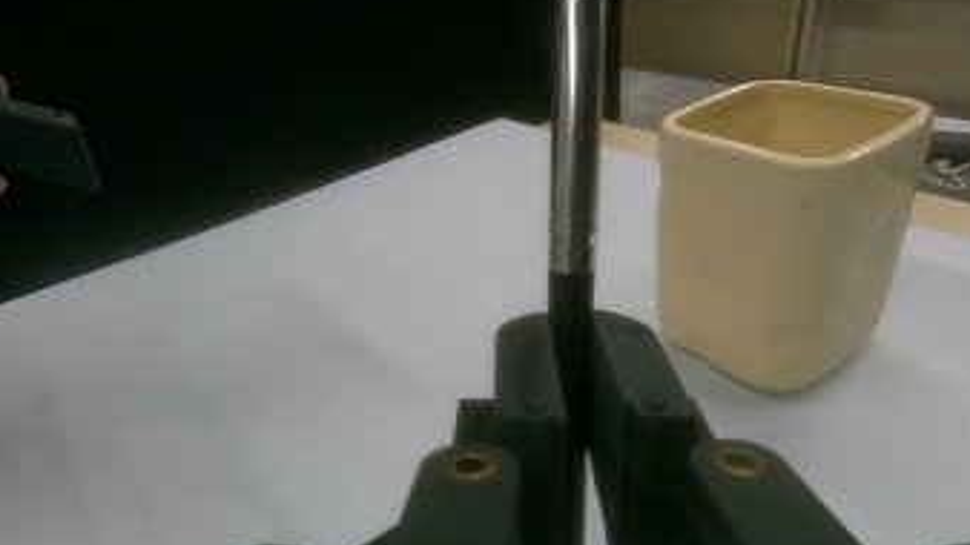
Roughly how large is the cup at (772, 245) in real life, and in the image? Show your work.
Actual size: about 13.5 cm
Opposite edges: (745, 383), (805, 85)
Size in the image = sqrt((805 - 745)^2 + (383 - 85)^2) = 304 px
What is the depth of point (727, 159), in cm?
22.8
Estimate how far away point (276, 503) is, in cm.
25.5
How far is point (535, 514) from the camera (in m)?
0.073
